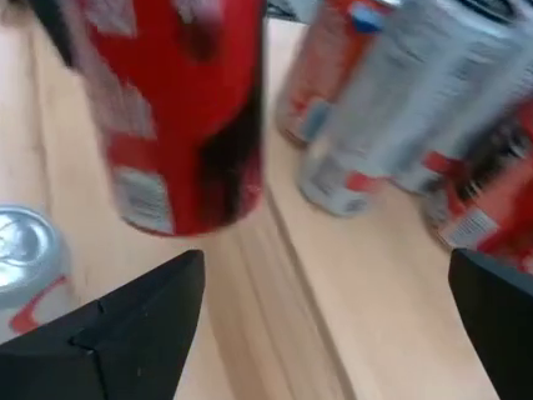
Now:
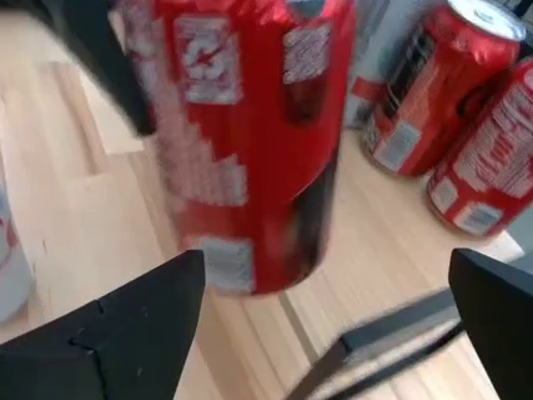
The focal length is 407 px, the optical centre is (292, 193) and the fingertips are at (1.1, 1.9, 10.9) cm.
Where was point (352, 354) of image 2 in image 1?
out of view
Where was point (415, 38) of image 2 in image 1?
[505, 128]
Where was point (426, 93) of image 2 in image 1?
[510, 188]
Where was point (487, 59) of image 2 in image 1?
out of view
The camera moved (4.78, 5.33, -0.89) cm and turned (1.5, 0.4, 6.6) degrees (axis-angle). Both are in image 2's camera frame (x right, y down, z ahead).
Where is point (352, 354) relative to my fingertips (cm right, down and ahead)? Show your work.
Match in image 1: out of view, so can't triangulate
Depth by eye ≈ 17.8 cm
Right of the camera = (x − centre x) × depth / focal length = (352 − 292) × 17.8 / 407 = 2.6 cm
Down from the camera = (y − centre y) × depth / focal length = (354 − 193) × 17.8 / 407 = 7.0 cm
Offset = (right, down, depth) − fingertips = (2.6, 7.0, 17.8) − (1.1, 1.9, 10.9) = (1.5, 5.1, 6.9) cm
Between the fingers? no
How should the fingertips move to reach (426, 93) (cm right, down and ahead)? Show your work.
Match in image 1: (510, 188)
Lens distortion: small
Corrected for the turn = (510, 188) rotated by (-1.5, -0.4, -6.6) degrees = (505, 174)
Shift in y = 174 − 93 = 81 px
Pixels from centre = 174 − 193 = -19 px
Depth = (focal length × move down − pixels from centre × move ahead) / shift = (407 × 5.33 − (-19) × (-0.89)) / 81 = (2169.31 − 16.91) / 81 = 2152.4 / 81 = 26.6 cm
Right of the camera = (x − centre x) × depth / focal length = (426 − 292) × 26.6 / 407 = 8.8 cm
Down from the camera = (y − centre y) × depth / focal length = (93 − 193) × 26.6 / 407 = -6.5 cm
Offset = (right, down, depth) − fingertips = (8.8, -6.5, 26.6) − (1.1, 1.9, 10.9) = (7.7, -8.4, 15.7) cm
Between the fingers? no
